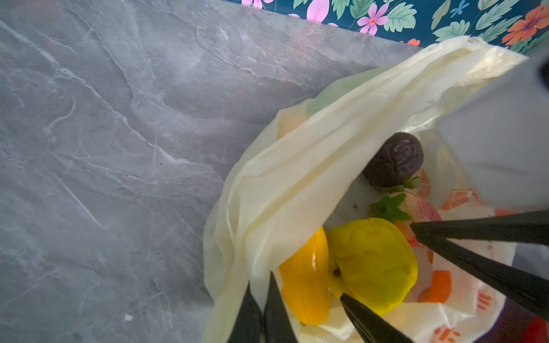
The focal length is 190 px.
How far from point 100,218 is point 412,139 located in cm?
30.7

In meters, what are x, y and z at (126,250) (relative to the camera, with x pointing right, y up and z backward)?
(-0.111, -0.058, -0.156)

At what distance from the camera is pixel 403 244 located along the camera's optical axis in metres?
0.134

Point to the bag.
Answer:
[296,178]

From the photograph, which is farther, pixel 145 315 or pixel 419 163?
pixel 419 163

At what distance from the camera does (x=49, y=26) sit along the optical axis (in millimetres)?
220

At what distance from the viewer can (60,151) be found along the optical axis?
0.172 m

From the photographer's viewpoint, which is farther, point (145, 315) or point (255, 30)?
point (255, 30)

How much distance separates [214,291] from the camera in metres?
0.154

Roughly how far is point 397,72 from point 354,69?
0.245m

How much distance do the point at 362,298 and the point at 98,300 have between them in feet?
0.618

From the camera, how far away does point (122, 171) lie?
17.8cm

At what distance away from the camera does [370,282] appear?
5.03 inches

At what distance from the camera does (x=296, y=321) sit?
0.387ft

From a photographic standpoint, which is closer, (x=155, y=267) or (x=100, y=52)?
(x=155, y=267)

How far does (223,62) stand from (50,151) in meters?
0.204

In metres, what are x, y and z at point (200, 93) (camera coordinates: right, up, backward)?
(-0.076, 0.090, -0.231)

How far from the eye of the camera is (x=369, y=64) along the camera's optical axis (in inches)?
13.44
